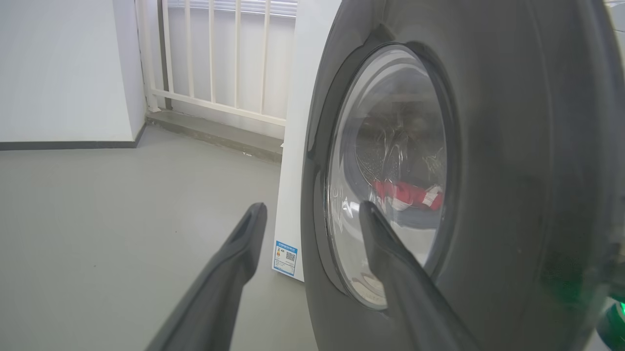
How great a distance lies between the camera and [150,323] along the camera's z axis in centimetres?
52.2

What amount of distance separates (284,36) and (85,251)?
1139 mm

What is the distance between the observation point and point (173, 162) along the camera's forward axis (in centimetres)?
125.2

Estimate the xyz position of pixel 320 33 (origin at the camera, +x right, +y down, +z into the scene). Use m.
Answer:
(0.015, -0.254, 0.430)

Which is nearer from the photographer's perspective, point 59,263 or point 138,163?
point 59,263

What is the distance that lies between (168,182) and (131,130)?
0.46 metres

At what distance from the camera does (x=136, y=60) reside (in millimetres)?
1270

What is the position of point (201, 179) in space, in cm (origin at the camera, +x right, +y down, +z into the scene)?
(-53.4, 4.3, 113.6)

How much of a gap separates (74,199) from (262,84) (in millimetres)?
943

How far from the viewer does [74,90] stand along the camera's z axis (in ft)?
3.56

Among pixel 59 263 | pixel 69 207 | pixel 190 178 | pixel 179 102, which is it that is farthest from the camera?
pixel 179 102

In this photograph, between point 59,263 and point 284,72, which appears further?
point 284,72

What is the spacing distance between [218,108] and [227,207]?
68.3 centimetres

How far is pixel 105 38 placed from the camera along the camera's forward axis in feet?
3.44

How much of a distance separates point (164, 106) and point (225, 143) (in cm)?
53.9

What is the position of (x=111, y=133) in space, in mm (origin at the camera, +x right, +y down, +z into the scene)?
(-1081, -201, 1229)

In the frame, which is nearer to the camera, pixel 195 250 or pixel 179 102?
pixel 195 250

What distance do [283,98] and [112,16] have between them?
0.87 meters

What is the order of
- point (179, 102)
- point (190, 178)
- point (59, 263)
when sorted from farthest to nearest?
point (179, 102) → point (190, 178) → point (59, 263)

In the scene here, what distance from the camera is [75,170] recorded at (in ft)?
3.48

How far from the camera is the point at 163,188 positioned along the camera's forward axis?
103.0cm

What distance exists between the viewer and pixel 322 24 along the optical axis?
1.393 ft

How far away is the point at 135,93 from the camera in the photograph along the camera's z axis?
1.29 metres
